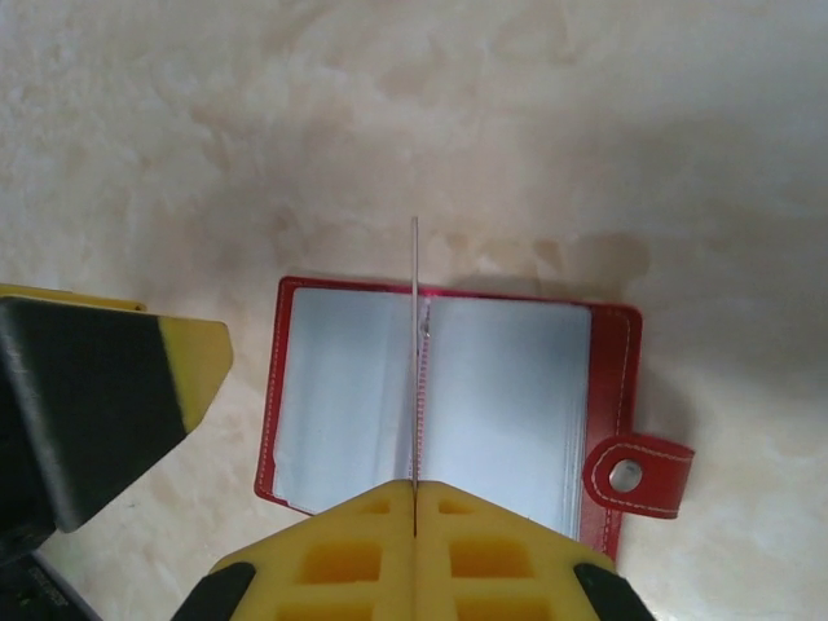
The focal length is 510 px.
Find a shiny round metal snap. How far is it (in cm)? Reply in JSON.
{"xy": [625, 478], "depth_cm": 15.1}
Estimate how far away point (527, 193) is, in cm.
18.9
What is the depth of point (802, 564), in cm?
14.5
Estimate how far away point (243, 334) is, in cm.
25.9
